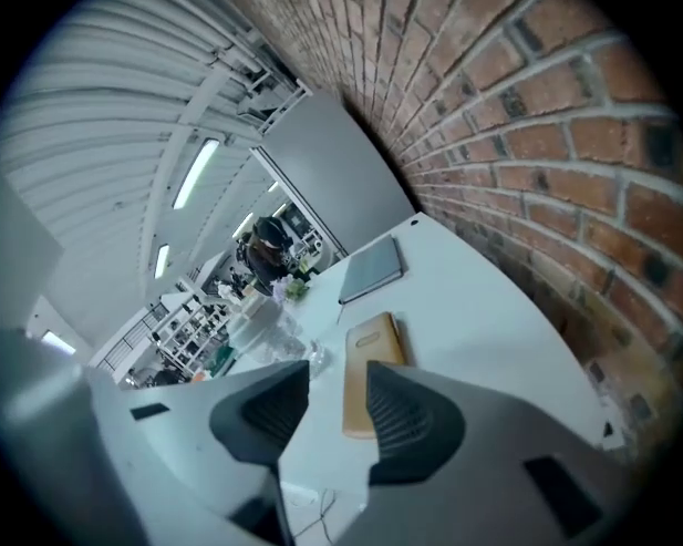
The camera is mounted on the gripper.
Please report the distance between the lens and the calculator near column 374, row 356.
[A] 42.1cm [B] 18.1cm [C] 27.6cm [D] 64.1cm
B
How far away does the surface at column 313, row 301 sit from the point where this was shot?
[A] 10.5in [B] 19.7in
B
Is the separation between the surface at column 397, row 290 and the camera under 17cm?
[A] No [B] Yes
A
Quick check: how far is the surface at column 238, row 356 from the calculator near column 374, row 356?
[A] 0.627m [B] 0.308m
A
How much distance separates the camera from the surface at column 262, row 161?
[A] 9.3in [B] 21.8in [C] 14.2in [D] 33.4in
D
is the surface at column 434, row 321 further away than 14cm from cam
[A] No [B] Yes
B
